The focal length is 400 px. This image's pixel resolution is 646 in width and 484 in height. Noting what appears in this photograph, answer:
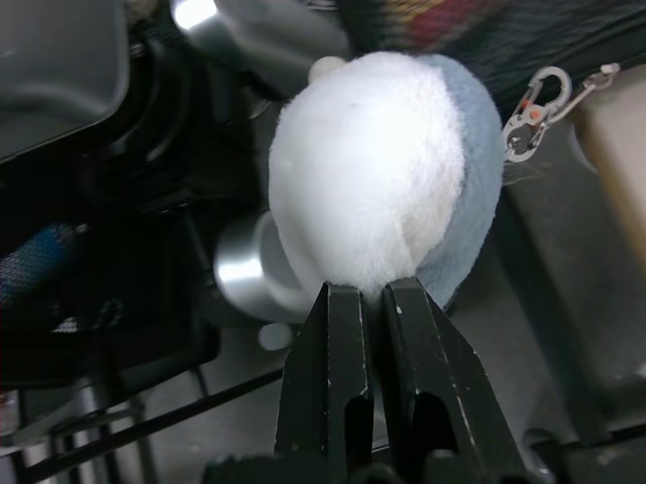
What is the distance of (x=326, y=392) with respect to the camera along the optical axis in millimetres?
62

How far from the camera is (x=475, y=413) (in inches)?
2.36

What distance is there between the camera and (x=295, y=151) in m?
0.092

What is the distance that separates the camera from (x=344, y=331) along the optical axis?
0.072 metres

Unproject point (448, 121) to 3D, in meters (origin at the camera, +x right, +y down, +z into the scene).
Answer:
(0.030, -0.028, 0.091)

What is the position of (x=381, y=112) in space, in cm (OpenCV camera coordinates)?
(1.4, -2.9, 8.9)

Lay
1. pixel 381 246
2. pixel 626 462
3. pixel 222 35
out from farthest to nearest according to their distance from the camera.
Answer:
1. pixel 222 35
2. pixel 381 246
3. pixel 626 462

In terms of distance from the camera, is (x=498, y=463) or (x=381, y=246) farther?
(x=381, y=246)

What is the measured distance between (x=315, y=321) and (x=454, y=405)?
29 mm

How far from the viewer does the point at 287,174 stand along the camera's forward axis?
0.093 metres

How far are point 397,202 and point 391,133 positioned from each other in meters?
0.016

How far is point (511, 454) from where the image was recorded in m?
0.055

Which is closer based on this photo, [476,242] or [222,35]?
[476,242]

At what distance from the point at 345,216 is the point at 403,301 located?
0.021 meters

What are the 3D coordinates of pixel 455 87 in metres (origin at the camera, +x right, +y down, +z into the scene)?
(0.034, -0.038, 0.097)

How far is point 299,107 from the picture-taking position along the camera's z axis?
0.098m

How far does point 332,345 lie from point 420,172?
1.66 inches

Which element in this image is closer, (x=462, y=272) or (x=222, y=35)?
(x=462, y=272)

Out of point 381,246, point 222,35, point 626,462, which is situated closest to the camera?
point 626,462

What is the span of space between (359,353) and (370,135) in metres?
0.047

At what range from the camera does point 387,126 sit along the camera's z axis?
8.8 cm

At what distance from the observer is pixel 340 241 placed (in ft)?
0.278
